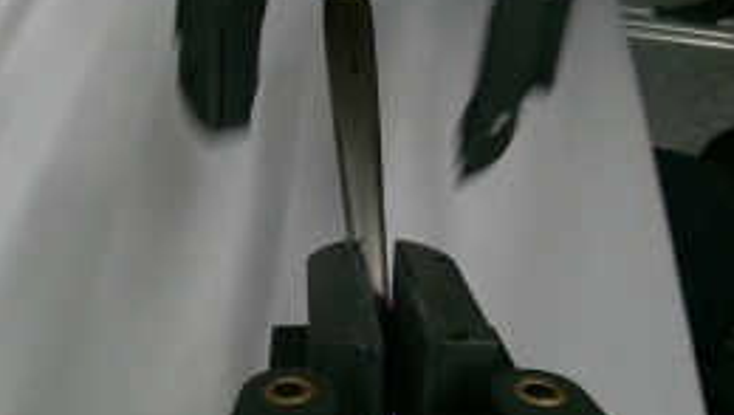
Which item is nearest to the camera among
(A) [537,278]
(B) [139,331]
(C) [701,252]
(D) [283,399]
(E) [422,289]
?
(D) [283,399]

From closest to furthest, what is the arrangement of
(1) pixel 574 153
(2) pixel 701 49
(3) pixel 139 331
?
(3) pixel 139 331
(1) pixel 574 153
(2) pixel 701 49

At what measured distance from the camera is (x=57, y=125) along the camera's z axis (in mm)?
216

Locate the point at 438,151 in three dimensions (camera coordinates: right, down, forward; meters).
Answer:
(0.025, -0.020, 0.225)

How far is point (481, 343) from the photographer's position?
7.6 centimetres

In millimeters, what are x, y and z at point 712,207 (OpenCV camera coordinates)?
(170, 1, 315)

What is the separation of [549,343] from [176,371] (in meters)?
0.111

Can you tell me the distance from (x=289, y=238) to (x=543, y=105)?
0.113m

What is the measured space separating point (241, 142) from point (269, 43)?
52 mm

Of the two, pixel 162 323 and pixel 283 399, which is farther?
pixel 162 323

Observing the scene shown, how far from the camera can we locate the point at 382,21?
26.1 centimetres

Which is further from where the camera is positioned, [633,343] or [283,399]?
[633,343]

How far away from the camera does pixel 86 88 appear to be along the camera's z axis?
0.743 ft

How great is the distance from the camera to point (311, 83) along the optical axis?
0.238 meters

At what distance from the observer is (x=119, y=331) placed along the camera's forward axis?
0.175 m

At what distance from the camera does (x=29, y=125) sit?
21.5cm

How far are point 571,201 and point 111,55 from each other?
181 mm

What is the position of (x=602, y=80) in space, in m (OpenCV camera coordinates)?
(0.092, -0.049, 0.252)

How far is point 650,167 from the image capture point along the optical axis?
0.230 metres

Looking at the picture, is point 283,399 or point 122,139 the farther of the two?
point 122,139

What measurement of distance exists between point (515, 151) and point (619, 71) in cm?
6.4

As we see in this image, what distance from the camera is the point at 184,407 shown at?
0.165 metres

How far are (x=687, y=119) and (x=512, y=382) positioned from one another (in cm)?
131.4
